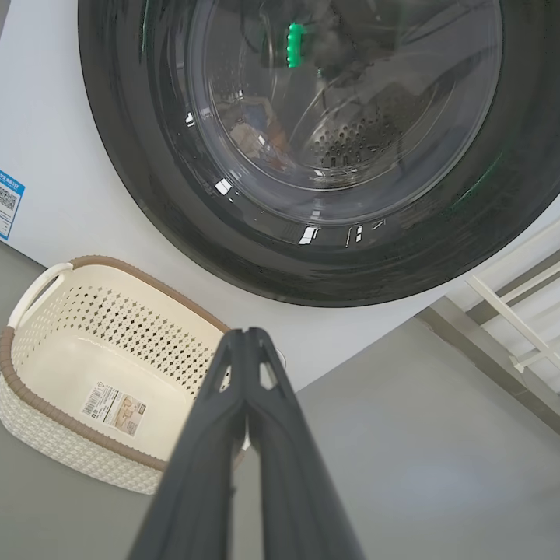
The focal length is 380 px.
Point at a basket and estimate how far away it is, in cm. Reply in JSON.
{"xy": [106, 344], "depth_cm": 53.6}
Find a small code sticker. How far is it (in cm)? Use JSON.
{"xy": [117, 409], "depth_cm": 49.2}
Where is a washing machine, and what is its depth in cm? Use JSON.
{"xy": [300, 150], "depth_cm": 41.4}
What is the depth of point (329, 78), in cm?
36.7
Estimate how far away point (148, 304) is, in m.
0.512
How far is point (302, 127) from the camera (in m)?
0.400
